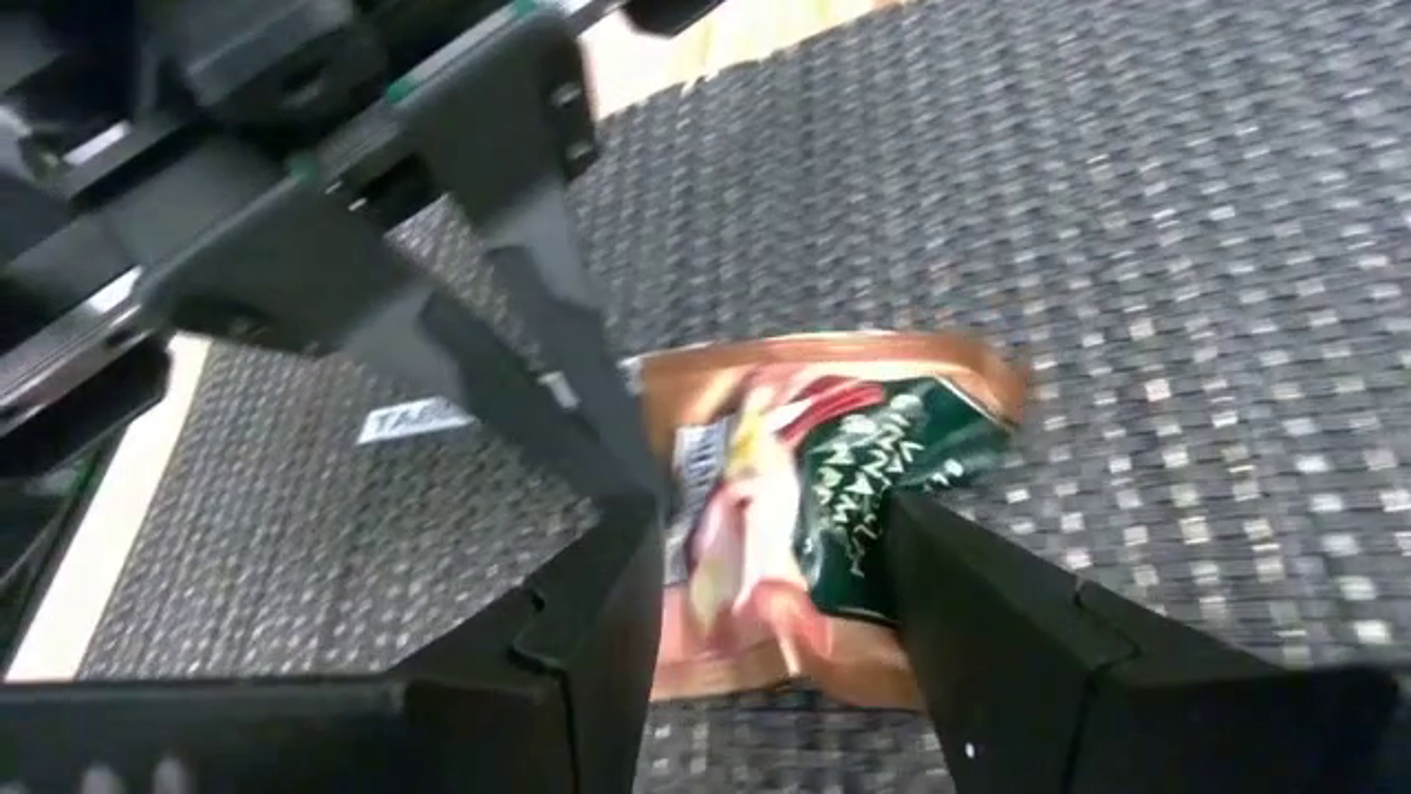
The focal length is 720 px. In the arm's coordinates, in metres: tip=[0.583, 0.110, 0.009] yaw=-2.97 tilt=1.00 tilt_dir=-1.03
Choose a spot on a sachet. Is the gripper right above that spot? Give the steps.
Sachet: at (816, 497)
Where the gripper would land: (798, 527)
Offset right in the picture ~ 0.003 m
Offset up in the picture ~ 0.005 m
Picture right, in the arm's axes = (cos(yaw), sin(yaw)) = (cos(-2.97), sin(-2.97)) = (-0.985, -0.171)
Picture up, in the arm's axes = (-sin(yaw), cos(yaw)) = (0.171, -0.985)
Move = offset right * picture right + offset up * picture up = 0.003 * (-0.985, -0.171) + 0.005 * (0.171, -0.985) = (-0.002, -0.005) m
New position = tip + move = (0.583, 0.110) + (-0.002, -0.005) = (0.581, 0.105) m
Distance to move = sqrt((-0.002)**2 + (-0.005)**2) = 0.005 m
Lined up (within 0.02 m)? 0.005 < 0.02, so yes
